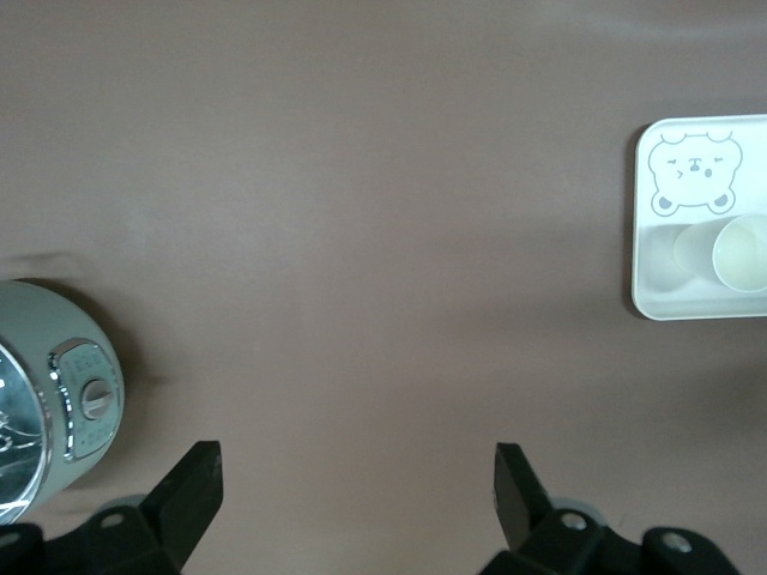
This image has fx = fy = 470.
Prompt: To line the tool tip up with the cup located at x=723, y=250, do you move up or down in the image?
Response: up

Prompt: Would moving the gripper 10 centimetres in its pointing direction leave it still before the cup located at x=723, y=250? Reply YES or NO.
Response: YES

Prompt: If the gripper were to line up with the cup located at x=723, y=250, would it shift left or right?
Response: right

